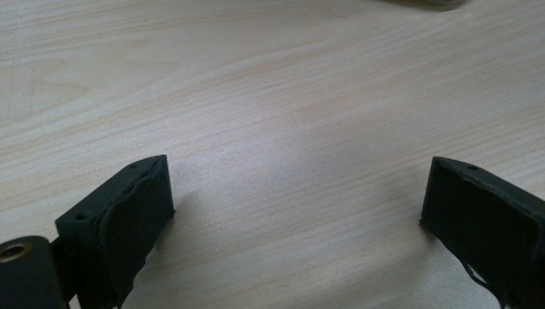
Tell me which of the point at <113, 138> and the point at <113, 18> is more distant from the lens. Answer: The point at <113, 18>
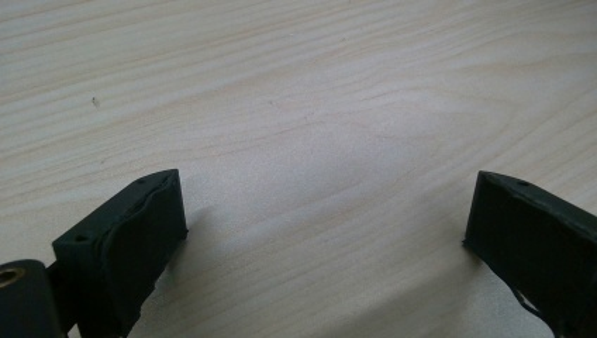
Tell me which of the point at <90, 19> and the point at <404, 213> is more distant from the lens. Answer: The point at <90, 19>
